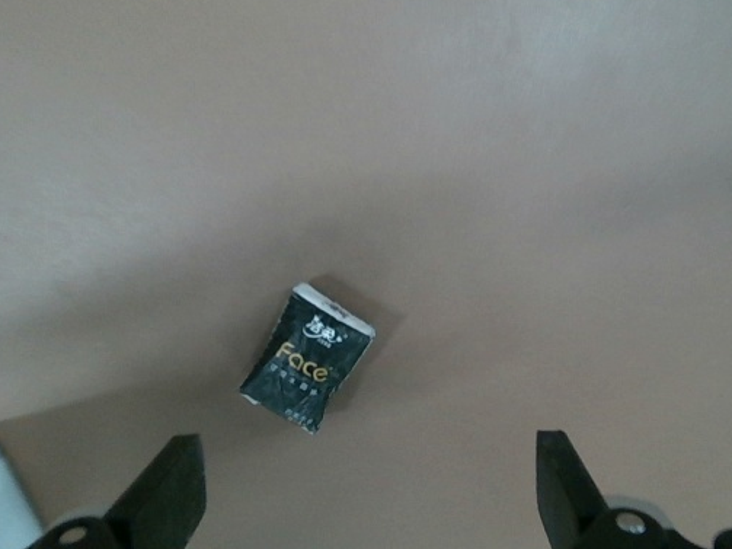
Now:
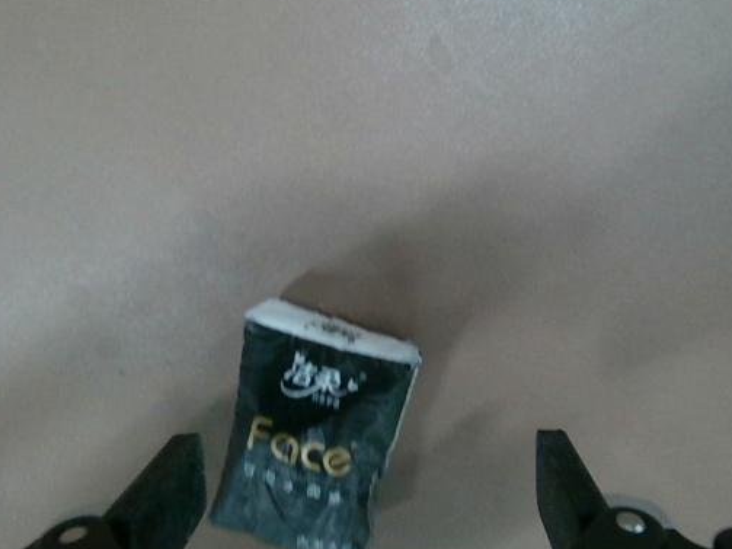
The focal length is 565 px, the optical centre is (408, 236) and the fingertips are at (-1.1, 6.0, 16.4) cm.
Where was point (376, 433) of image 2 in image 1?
[343, 366]
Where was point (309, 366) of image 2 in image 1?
[320, 323]
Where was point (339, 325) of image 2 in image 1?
[338, 307]
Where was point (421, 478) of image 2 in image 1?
[355, 399]
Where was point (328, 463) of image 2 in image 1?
[315, 374]
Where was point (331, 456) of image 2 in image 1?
[318, 371]
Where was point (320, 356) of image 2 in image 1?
[327, 320]
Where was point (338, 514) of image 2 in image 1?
[312, 401]
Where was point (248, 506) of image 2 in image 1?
[266, 385]
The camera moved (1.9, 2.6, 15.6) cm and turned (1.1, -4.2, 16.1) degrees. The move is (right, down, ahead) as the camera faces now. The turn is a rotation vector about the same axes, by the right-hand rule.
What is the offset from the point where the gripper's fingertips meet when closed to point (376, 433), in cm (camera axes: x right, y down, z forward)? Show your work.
Match in image 1: (343, 366)
Lens distortion: small
With the camera's turn undone = (343, 366) rotated by (-1.1, 4.2, -16.1) degrees = (424, 384)
Shift in y = 384 − 433 = -49 px
Pixels from centre = 384 − 236 = 148 px
Depth = (focal length × move down − pixels from centre × move ahead) / shift = (565 × 2.6 − 148 × 15.6) / (-49) = (1469 − 2308.8) / (-49) = -839.8 / (-49) = 17.1 cm
Right of the camera = (x − centre x) × depth / focal length = (376 − 408) × 17.1 / 565 = -1.0 cm
Down from the camera = (y − centre y) × depth / focal length = (433 − 236) × 17.1 / 565 = 6.0 cm
From the fingertips = (right, down, depth) − fingertips = (-1.0, 6.0, 17.1) − (-1.1, 6.0, 16.4) = (0.1, 0.0, 0.7) cm
Between the fingers? maybe
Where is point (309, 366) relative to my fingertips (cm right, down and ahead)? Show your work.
Match in image 1: (320, 323)
Lens distortion: small
With the camera's turn undone = (320, 323) rotated by (-1.1, 4.2, -16.1) degrees = (390, 349)
Shift in x = 390 − 309 = 81 px
Pixels from centre = 390 − 408 = -18 px
Depth = (focal length × move right − pixels from centre × move ahead) / shift = (565 × 1.9 − (-18) × 15.6) / 81 = (1073.5 − (-280.8)) / 81 = 1354.3 / 81 = 16.7 cm
Right of the camera = (x − centre x) × depth / focal length = (309 − 408) × 16.7 / 565 = -2.9 cm
Down from the camera = (y − centre y) × depth / focal length = (366 − 236) × 16.7 / 565 = 3.8 cm
From the fingertips = (right, down, depth) − fingertips = (-2.9, 3.8, 16.7) − (-1.1, 6.0, 16.4) = (-1.8, -2.2, 0.3) cm
Between the fingers? no
